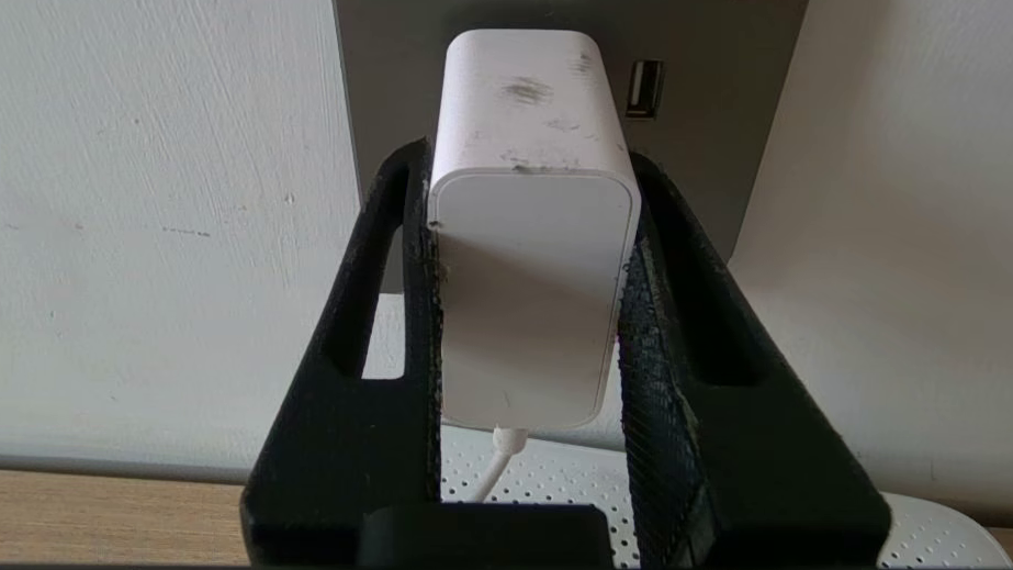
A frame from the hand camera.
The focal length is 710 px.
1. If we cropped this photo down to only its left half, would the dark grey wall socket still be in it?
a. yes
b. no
b
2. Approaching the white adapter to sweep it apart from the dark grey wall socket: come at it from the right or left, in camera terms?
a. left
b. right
b
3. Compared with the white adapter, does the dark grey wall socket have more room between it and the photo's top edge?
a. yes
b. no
b
